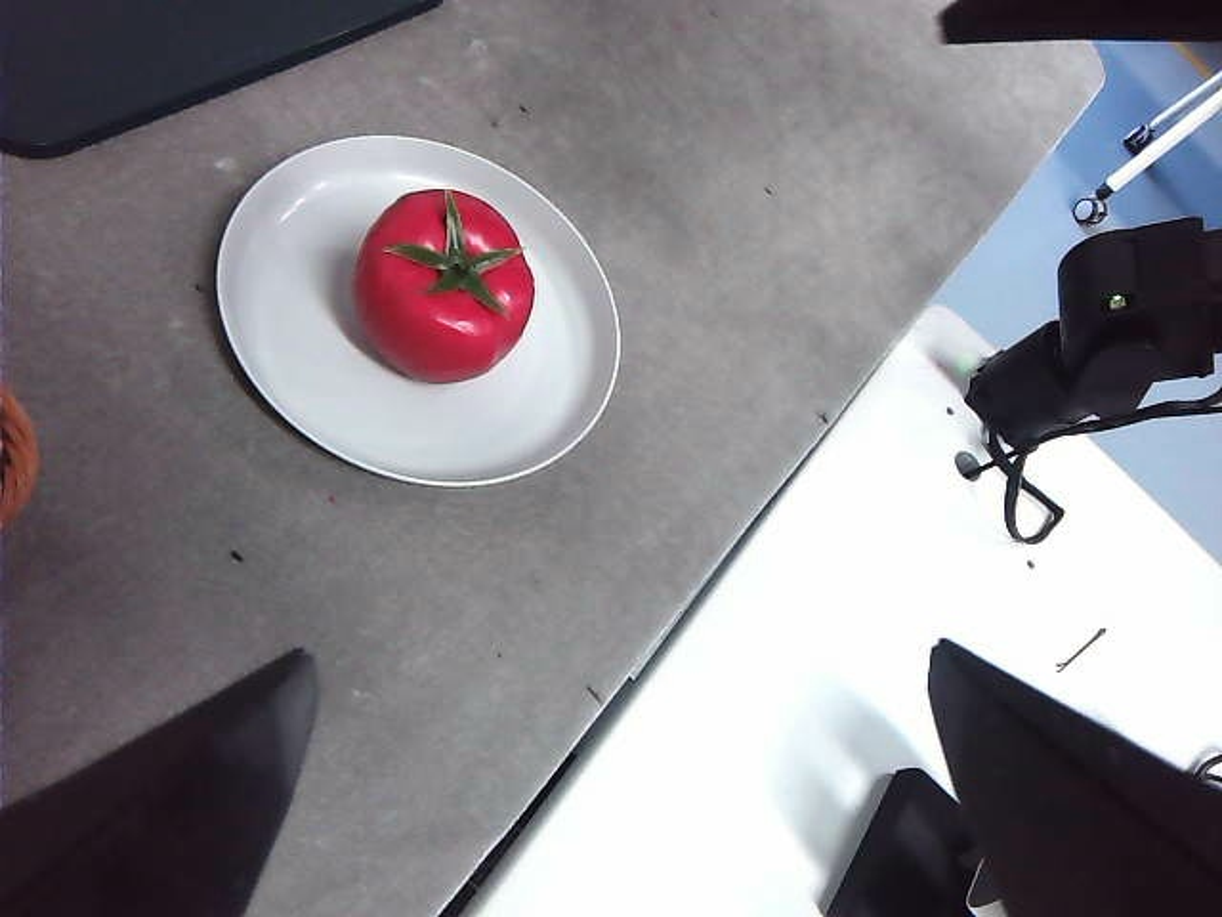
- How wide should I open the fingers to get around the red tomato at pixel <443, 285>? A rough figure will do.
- approx. 8 cm
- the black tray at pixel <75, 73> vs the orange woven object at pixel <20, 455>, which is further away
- the black tray
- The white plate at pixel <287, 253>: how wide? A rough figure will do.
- approx. 19 cm
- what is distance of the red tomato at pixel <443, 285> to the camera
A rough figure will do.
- approx. 36 cm
